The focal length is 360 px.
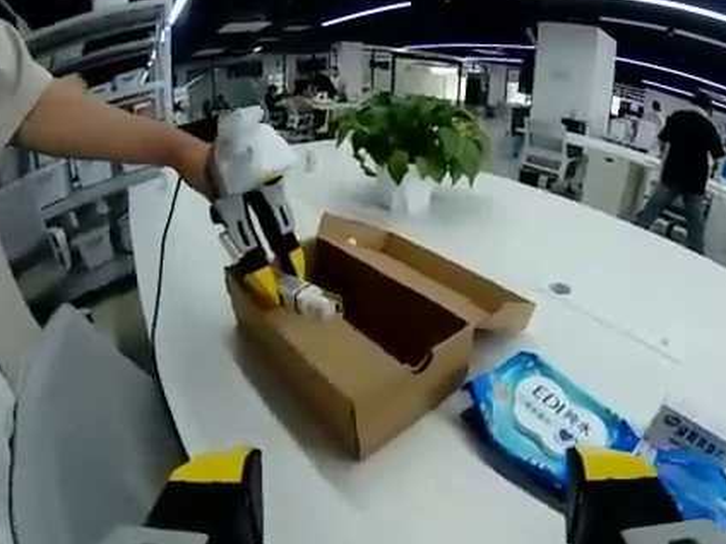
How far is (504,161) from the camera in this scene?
445.2cm

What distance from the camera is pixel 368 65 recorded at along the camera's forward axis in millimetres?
6131

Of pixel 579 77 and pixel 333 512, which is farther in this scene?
pixel 579 77

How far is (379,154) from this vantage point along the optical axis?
0.78 m

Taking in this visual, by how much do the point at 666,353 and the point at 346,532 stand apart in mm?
502

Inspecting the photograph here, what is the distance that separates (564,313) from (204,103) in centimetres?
690.9

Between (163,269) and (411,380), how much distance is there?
23.20 inches

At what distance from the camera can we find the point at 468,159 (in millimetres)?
771

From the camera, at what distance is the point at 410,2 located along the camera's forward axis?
4508mm

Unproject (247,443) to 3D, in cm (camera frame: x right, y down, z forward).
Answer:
(-12.3, 17.1, 32.4)

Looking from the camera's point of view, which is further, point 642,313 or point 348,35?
point 348,35

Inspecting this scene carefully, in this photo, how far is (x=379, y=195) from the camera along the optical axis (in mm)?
1006

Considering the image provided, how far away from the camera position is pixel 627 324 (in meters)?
0.46

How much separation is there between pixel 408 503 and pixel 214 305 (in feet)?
1.39

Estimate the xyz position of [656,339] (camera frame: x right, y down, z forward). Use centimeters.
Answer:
(45.3, 10.0, 41.6)

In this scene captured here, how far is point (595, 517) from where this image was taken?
0.190 ft

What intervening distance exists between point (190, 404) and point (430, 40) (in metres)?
6.97

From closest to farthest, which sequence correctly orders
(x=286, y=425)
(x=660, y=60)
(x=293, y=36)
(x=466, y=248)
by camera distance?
1. (x=286, y=425)
2. (x=466, y=248)
3. (x=660, y=60)
4. (x=293, y=36)

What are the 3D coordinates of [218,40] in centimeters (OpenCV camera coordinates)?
(-282.4, -428.7, 529.5)

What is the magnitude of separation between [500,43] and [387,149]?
5.96m

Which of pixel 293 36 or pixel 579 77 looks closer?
pixel 579 77

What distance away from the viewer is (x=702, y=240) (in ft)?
5.89

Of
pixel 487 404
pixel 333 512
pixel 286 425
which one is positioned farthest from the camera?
pixel 286 425
